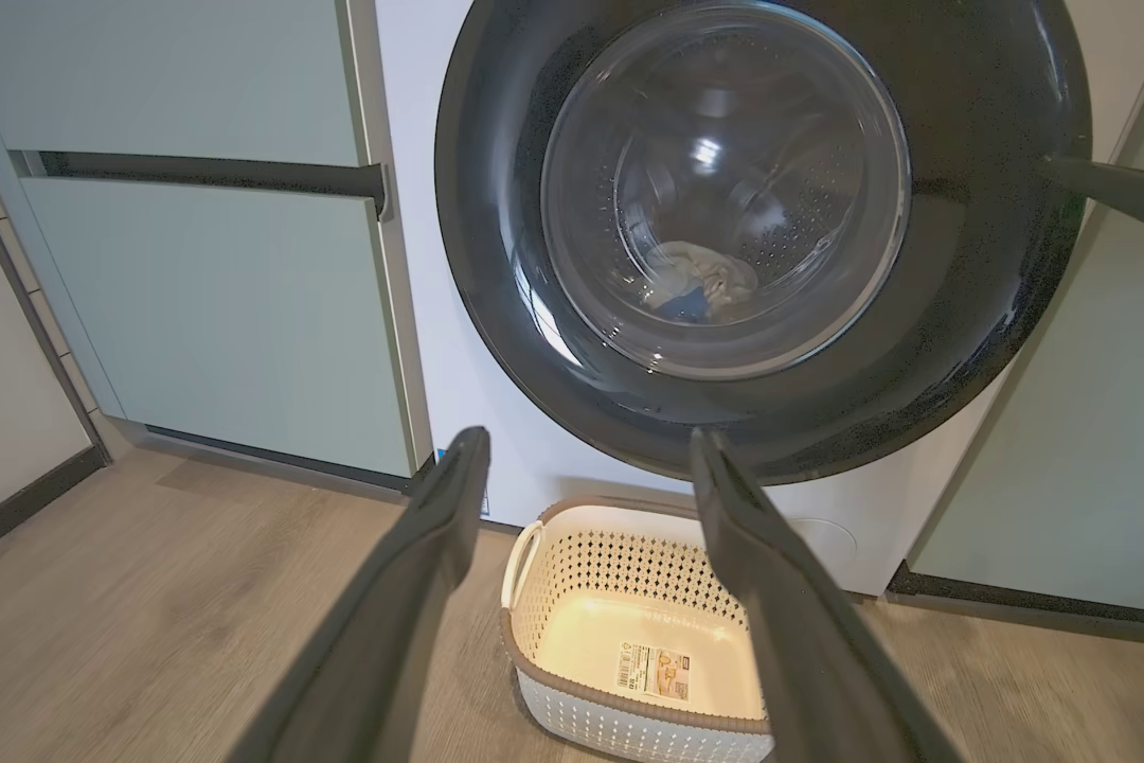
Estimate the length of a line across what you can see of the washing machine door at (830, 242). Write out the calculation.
Actual size ≈ 49.0 cm
Edges: (444, 242), (1074, 242)
Apparent size = 1074 - 444 = 630 px
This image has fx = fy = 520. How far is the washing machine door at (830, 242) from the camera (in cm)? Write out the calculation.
Distance = focal length * actual size / apparent size = 520 * 49.0 / 630 = 40.4 cm
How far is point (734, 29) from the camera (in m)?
0.388
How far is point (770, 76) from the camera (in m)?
0.399
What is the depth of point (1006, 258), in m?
0.369
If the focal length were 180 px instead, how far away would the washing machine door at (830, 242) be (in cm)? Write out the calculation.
Distance = focal length * actual size / apparent size = 180 * 49.0 / 630 = 14.0 cm
